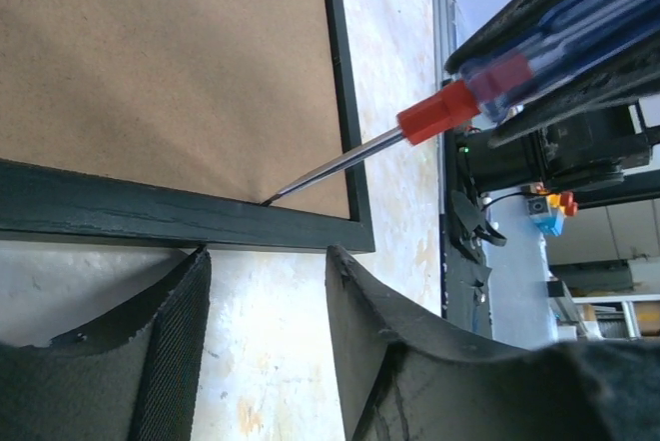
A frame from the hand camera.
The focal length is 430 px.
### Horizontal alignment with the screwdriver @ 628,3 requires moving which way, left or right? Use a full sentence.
In the photo, the screwdriver @ 628,3 is found to the right of the gripper.

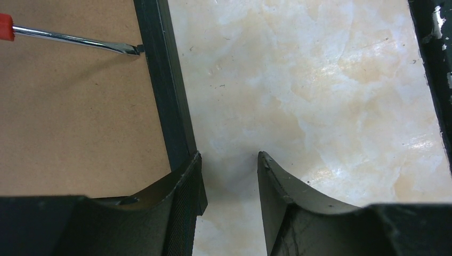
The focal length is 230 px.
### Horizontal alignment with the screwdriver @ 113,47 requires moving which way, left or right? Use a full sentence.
In the photo, the screwdriver @ 113,47 is found to the left of the gripper.

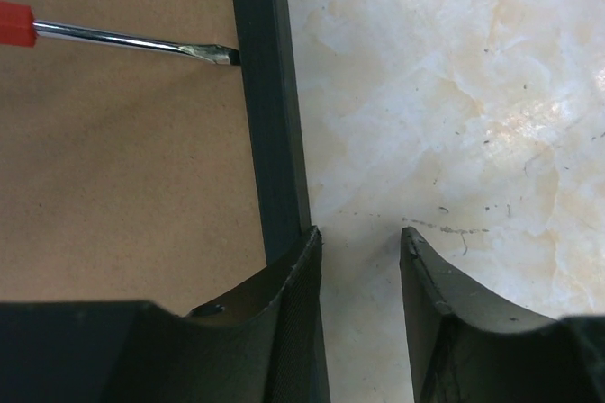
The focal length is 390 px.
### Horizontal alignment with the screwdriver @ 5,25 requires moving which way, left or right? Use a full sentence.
In the photo, the screwdriver @ 5,25 is found to the left of the gripper.

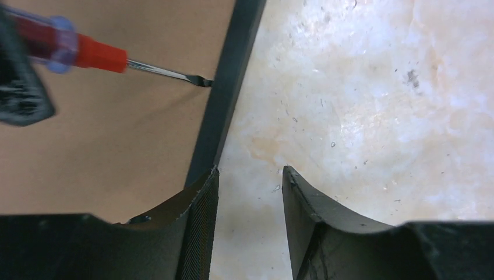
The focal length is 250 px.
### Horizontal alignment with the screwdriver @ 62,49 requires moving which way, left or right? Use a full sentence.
In the photo, the screwdriver @ 62,49 is found to the left of the gripper.

